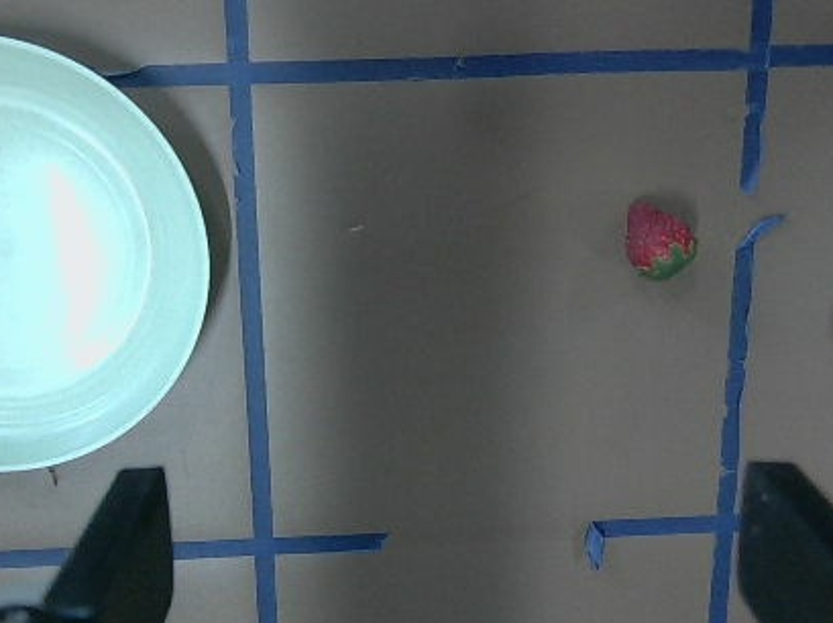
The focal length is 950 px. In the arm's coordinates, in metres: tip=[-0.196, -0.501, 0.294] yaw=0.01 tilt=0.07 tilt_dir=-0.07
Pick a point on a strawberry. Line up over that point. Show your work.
Strawberry: at (660, 239)
Where the gripper would land: (380, 208)
Gap right in the picture ≈ 0.124 m
Gap up in the picture ≈ -0.012 m
Picture right, in the arm's axes = (cos(yaw), sin(yaw)) = (cos(0.01), sin(0.01)) = (1.000, 0.010)
Picture up, in the arm's axes = (-sin(yaw), cos(yaw)) = (-0.010, 1.000)
Move = gap right * picture right + gap up * picture up = 0.124 * (1.000, 0.010) + (-0.012) * (-0.010, 1.000) = (0.124, -0.011) m
New position = tip + move = (-0.196, -0.501) + (0.124, -0.011) = (-0.072, -0.512) m
Length of the move = sqrt(0.124^2 + (-0.011)^2) = 0.124 m
Lined up already (within 0.02 m)? 0.124 >= 0.02, so no
